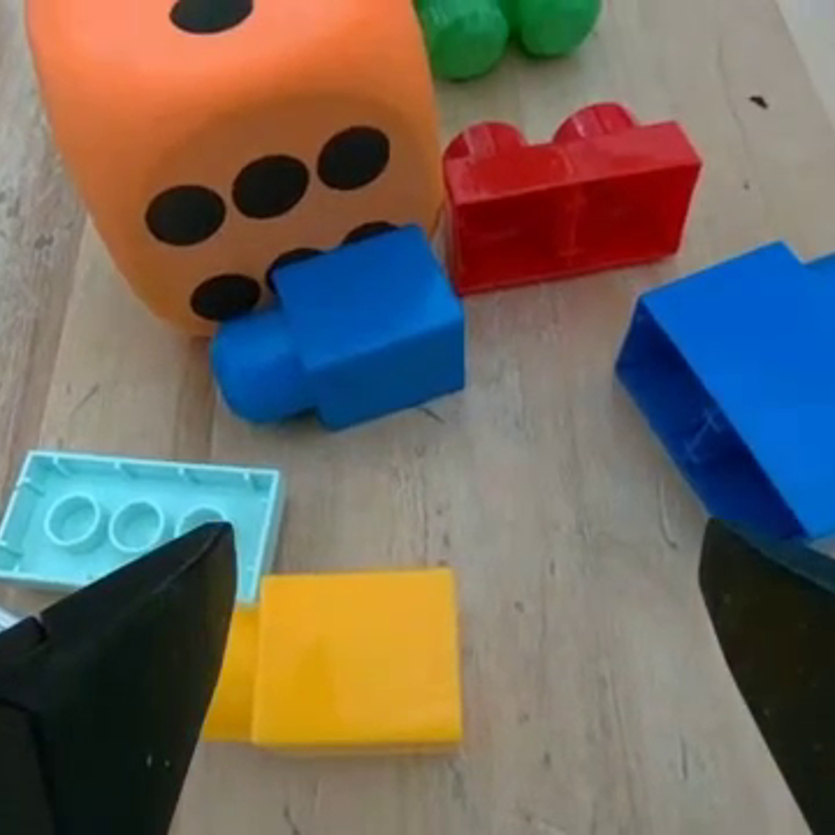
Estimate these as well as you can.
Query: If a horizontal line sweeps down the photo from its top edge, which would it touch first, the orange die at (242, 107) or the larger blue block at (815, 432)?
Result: the orange die
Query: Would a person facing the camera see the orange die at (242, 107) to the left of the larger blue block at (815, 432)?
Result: no
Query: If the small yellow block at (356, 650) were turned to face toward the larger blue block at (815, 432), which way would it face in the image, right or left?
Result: right
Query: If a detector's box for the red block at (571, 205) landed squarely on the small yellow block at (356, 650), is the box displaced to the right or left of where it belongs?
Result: left
